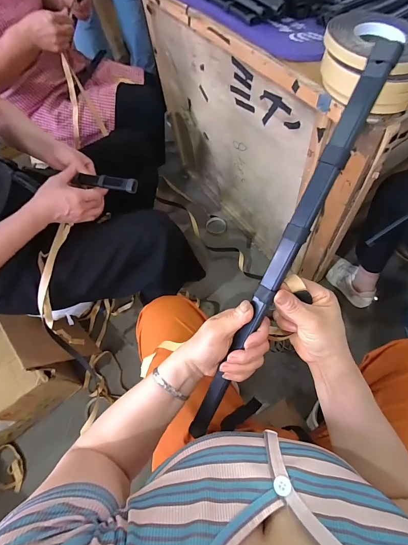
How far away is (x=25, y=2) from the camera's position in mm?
874

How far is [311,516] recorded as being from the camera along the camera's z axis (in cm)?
20.5

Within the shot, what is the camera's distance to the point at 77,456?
301 millimetres

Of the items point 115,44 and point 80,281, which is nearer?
point 80,281

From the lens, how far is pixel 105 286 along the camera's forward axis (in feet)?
2.188

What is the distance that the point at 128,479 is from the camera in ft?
1.077

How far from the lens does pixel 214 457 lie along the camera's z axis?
10.11 inches

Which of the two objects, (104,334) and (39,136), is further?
(104,334)

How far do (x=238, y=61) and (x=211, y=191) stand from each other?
0.586 m

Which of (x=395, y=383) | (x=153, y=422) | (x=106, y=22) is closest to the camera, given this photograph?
(x=153, y=422)

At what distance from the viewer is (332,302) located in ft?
1.020

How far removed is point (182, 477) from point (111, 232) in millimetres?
491

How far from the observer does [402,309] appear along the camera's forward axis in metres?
0.882

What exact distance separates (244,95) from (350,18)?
29.6 cm

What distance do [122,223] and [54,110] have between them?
56.1cm

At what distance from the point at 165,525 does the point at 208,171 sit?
3.771 feet

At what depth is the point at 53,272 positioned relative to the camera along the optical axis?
2.026ft

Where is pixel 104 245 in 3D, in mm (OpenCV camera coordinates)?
(-208, -54, 619)

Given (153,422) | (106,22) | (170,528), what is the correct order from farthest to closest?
1. (106,22)
2. (153,422)
3. (170,528)

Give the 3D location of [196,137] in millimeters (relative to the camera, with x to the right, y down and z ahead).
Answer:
(-22, -498, 1102)

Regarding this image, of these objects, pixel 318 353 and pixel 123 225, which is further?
pixel 123 225

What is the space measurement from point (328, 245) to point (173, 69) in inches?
29.44

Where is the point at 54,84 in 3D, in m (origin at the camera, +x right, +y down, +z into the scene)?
(-0.448, -0.565, 0.932)
